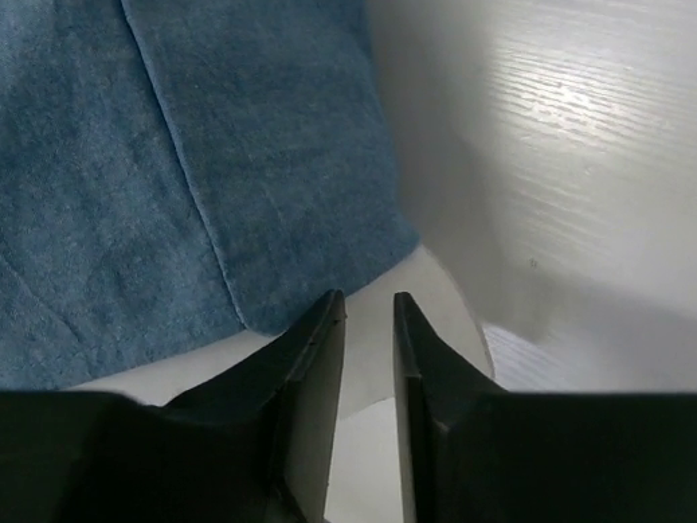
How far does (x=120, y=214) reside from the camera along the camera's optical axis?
0.164 metres

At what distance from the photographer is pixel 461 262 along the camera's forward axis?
0.241m

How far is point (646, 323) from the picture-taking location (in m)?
0.201

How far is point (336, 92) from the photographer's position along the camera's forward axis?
18.2 centimetres

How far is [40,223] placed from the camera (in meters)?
0.168

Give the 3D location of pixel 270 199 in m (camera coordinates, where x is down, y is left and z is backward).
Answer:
(-0.019, 0.023, -0.163)

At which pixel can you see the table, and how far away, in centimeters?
(591, 118), 19.4 centimeters

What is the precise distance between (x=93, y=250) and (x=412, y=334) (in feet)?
0.361

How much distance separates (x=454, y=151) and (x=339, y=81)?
0.070 m

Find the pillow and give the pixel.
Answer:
[446,313]

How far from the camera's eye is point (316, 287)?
0.549 ft

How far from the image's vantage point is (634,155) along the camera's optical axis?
0.190 meters

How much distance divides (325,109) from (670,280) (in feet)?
0.474

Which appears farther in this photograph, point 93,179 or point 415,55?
point 415,55

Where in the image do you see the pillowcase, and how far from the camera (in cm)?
(108,132), 16.1 cm

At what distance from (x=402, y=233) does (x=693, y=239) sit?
109 millimetres

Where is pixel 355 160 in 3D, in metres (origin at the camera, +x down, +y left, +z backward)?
(-0.035, -0.003, -0.181)

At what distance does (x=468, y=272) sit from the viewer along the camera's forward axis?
0.787 ft

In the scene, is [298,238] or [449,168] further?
[449,168]
